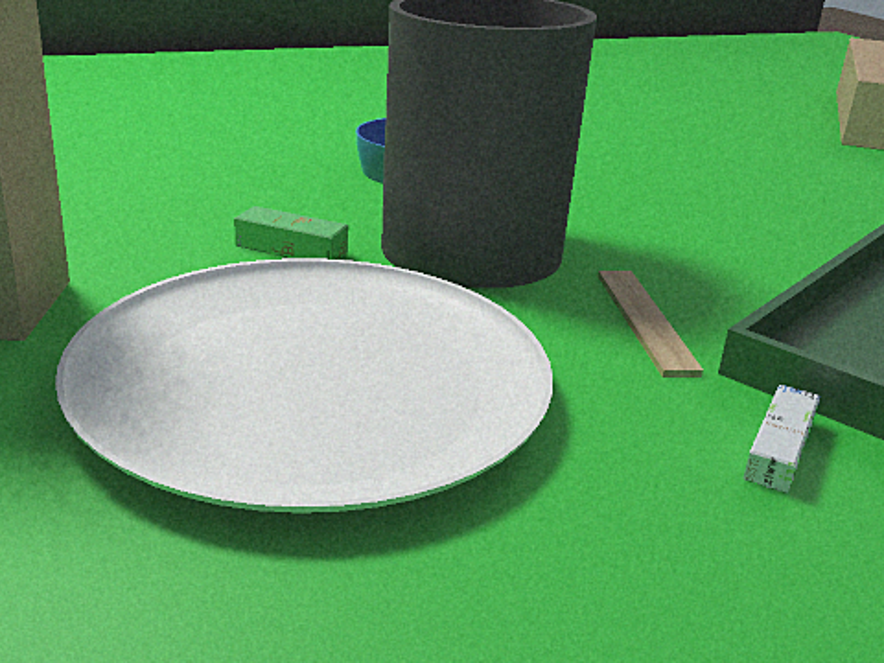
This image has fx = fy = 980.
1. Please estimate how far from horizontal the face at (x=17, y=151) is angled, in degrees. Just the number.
90
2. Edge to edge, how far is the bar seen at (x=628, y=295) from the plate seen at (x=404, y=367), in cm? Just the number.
5.1
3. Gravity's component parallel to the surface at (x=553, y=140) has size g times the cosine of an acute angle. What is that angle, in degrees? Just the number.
1
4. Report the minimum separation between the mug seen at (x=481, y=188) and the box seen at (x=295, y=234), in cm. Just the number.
1.8
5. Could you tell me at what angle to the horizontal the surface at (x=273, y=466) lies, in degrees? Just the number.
0
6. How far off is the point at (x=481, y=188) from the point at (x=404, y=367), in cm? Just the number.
10.0
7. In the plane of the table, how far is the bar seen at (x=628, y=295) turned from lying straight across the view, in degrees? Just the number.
83
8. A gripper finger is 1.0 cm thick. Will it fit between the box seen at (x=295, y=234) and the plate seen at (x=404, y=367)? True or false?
true
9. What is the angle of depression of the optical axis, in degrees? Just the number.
27
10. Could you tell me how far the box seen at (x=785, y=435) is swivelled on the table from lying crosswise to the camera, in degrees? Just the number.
63
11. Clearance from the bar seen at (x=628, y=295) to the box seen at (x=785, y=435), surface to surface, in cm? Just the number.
3.1
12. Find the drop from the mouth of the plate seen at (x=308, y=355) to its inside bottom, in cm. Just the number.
1.1
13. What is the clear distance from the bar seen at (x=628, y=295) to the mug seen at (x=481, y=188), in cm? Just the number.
2.0
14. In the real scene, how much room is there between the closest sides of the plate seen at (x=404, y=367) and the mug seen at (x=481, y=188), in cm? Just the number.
2.1
